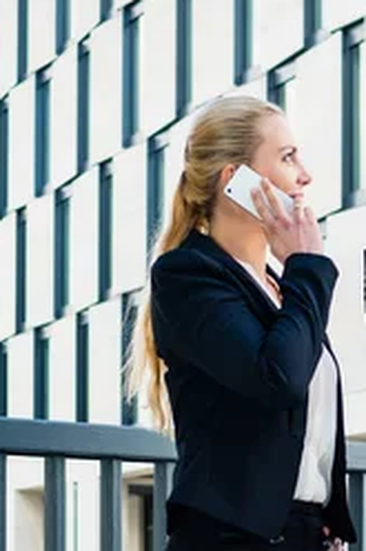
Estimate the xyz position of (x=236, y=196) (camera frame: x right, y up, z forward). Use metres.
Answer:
(0.10, 0.15, 3.94)

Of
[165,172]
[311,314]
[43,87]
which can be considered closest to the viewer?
[311,314]

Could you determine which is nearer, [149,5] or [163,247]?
[163,247]

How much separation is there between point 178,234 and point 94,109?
33399 mm

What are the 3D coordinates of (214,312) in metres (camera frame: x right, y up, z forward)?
(0.06, -0.07, 3.73)

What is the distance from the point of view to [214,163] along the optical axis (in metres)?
4.01

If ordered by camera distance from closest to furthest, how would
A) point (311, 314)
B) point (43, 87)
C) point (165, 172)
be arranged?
1. point (311, 314)
2. point (165, 172)
3. point (43, 87)

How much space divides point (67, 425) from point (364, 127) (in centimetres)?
2304

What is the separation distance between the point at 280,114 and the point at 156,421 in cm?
68

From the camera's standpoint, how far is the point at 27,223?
4106 cm

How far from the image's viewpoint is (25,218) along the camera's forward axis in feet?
136

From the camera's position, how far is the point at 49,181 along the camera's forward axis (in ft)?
131

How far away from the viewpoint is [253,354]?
12.0 ft

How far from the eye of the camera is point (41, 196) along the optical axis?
132 ft

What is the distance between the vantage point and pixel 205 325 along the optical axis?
12.2 feet

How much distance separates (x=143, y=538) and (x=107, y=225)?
757cm

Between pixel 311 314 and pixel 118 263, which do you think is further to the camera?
pixel 118 263

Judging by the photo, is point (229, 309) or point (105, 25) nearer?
point (229, 309)

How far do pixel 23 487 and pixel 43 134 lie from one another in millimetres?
9581

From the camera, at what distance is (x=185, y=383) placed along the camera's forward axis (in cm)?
387

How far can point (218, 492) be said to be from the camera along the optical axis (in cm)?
374

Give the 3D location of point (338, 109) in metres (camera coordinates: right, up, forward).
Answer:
(2.13, 2.26, 27.75)

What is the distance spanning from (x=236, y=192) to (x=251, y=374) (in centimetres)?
45
